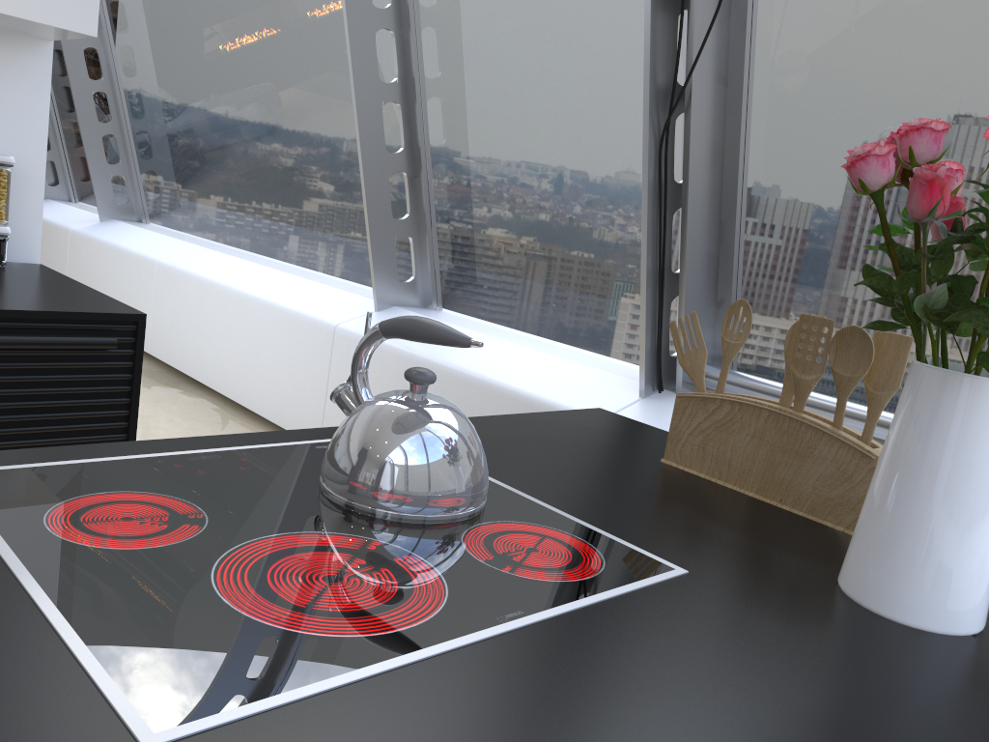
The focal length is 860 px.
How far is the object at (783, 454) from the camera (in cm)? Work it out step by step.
Endpoints: (672, 411), (869, 487)
Actual size ≈ 34.0 cm
Apparent size = √((869 - 672)² + (487 - 411)²) = 211 px
Depth = focal length · actual size / apparent size = 860 · 34.0 / 211 = 138.6 cm
